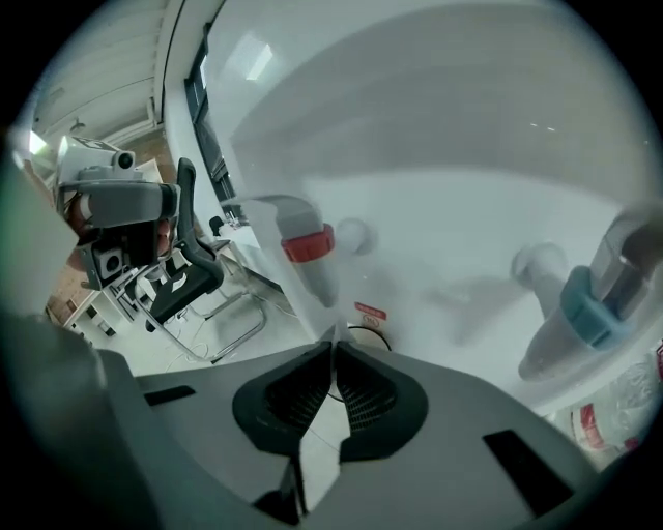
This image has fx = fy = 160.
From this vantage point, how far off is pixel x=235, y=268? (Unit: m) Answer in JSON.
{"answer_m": 1.54}
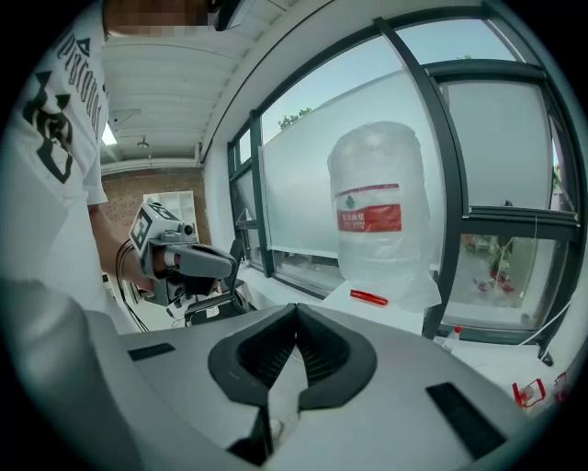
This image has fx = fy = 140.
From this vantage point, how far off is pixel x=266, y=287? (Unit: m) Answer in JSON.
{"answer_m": 1.51}
